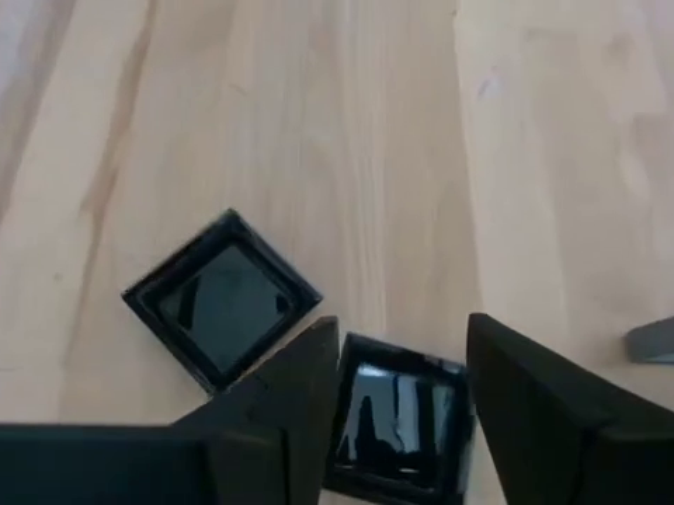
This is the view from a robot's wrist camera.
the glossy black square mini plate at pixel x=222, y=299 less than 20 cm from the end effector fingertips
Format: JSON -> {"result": true}
